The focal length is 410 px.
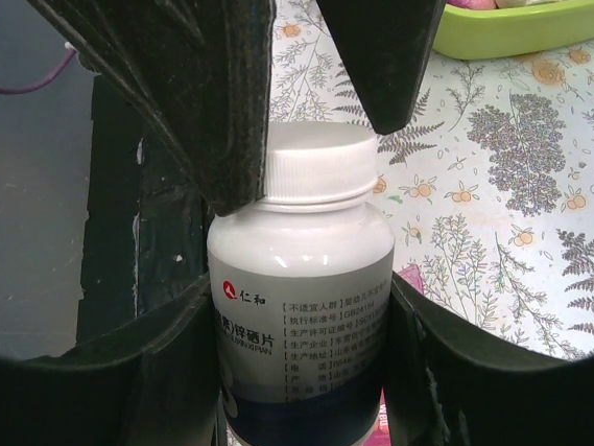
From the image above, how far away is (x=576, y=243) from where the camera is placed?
1.098ft

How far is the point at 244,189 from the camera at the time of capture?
3.40 inches

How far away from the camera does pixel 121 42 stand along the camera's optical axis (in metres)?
0.082

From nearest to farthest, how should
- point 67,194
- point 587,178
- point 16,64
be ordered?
point 587,178, point 67,194, point 16,64

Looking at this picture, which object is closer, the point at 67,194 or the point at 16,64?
the point at 67,194

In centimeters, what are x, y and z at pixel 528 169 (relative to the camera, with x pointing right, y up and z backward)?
(21.1, 4.8, -36.6)

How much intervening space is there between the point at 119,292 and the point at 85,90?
0.256m

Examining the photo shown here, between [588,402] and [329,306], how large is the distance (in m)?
0.059

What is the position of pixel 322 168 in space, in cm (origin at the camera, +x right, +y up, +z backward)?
(0.6, 1.2, -9.0)

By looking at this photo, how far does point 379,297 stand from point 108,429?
66mm

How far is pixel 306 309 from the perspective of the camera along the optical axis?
94 millimetres

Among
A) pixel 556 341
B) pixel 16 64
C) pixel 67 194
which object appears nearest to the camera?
pixel 556 341

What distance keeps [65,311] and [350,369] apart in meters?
0.358

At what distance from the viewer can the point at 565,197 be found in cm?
35.1

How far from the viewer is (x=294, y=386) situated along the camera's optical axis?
0.333 ft

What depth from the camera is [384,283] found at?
0.347 ft

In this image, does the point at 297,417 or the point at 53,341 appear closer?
the point at 297,417

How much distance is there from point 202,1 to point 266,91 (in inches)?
0.71

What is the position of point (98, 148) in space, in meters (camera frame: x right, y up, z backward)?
(-0.213, 0.080, -0.444)

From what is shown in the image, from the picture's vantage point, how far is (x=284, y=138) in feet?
0.325

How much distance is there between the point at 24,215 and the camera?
425 millimetres

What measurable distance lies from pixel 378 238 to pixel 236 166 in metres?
0.040
